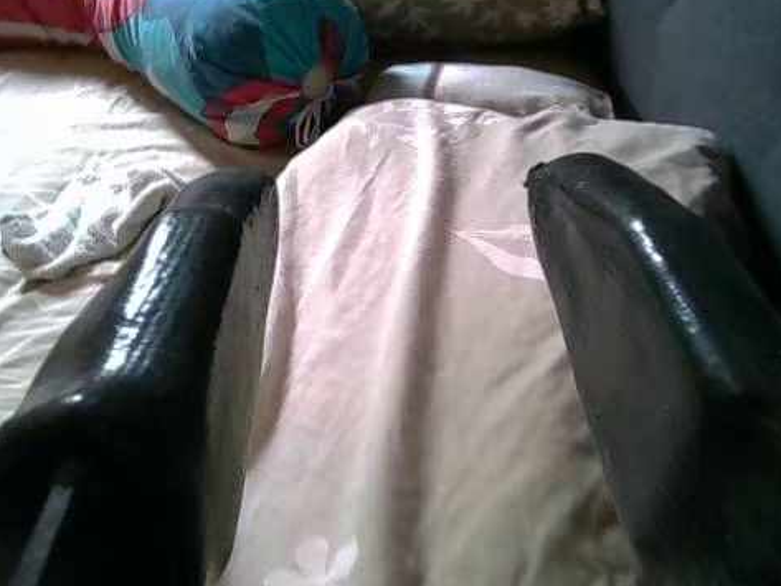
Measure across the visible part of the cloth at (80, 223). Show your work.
Actual size ≈ 16.9 cm
Endpoints: (12, 260), (172, 175)
Apparent size = √((172 − 12)² + (260 − 175)²) = 181 px
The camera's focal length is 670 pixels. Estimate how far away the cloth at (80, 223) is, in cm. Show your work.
Distance = focal length × actual size / apparent size = 670 × 16.9 / 181 = 62.6 cm
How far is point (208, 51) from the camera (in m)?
0.69
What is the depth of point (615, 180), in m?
0.08
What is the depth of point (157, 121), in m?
0.85
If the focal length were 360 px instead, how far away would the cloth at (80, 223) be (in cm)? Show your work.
Distance = focal length × actual size / apparent size = 360 × 16.9 / 181 = 33.6 cm
